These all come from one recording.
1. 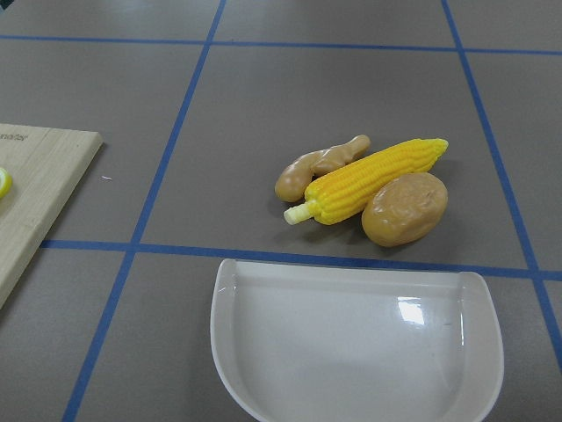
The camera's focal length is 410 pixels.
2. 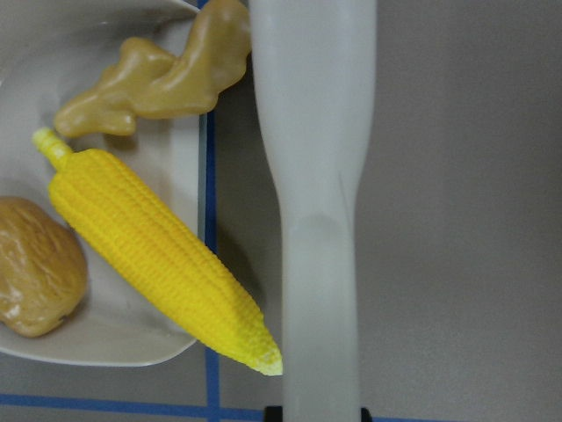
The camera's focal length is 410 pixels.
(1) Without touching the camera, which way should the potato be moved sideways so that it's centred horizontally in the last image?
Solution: Right.
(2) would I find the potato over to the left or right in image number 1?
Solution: Right.
